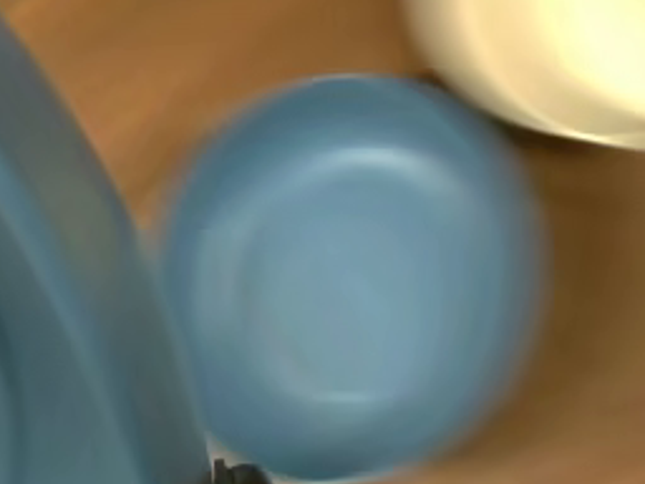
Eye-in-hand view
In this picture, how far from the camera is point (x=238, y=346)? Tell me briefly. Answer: Seen from the camera, point (x=238, y=346) lies at a depth of 45.3 cm.
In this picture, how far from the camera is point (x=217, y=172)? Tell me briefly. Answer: Seen from the camera, point (x=217, y=172) lies at a depth of 46.9 cm.
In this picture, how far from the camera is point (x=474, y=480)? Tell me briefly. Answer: Seen from the camera, point (x=474, y=480) lies at a depth of 38.5 cm.
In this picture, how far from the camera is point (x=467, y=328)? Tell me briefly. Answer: Seen from the camera, point (x=467, y=328) lies at a depth of 40.2 cm.
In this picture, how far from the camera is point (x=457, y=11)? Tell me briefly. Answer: Seen from the camera, point (x=457, y=11) lies at a depth of 41.3 cm.
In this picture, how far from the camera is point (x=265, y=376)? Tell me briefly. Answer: Seen from the camera, point (x=265, y=376) lies at a depth of 44.1 cm.
